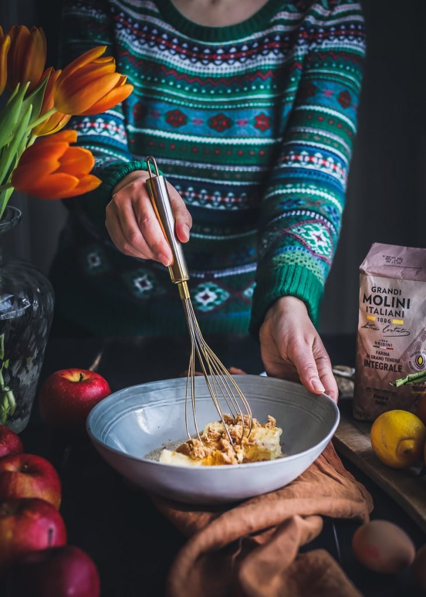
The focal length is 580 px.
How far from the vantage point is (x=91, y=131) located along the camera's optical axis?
1009 millimetres

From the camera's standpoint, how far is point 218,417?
0.74 metres

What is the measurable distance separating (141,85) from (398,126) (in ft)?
2.83

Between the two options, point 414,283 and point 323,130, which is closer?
point 414,283

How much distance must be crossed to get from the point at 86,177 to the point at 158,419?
1.13 ft

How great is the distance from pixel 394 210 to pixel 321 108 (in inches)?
29.3

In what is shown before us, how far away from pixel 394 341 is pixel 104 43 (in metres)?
0.75

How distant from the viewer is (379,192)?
172cm

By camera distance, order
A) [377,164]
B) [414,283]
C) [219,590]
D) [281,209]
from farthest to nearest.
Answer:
[377,164] → [281,209] → [414,283] → [219,590]

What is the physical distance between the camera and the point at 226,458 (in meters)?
0.60

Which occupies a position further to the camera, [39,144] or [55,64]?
[55,64]

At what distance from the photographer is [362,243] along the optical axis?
1.78m

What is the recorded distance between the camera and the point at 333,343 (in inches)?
41.6

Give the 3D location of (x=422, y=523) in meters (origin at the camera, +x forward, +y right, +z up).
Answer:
(0.56, 0.20, -0.22)

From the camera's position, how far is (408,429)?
2.09ft

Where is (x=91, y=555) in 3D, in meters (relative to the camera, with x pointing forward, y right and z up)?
(0.52, -0.11, -0.23)

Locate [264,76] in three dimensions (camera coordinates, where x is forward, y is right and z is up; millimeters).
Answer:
(1100, 97, 419)

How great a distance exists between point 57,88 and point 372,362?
0.49 m

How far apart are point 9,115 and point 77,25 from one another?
2.06 feet

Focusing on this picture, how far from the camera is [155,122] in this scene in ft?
3.66

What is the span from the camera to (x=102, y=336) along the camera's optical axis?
4.03ft

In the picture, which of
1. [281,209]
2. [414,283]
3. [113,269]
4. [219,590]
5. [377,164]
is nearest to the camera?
[219,590]

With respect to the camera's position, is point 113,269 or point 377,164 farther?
point 377,164
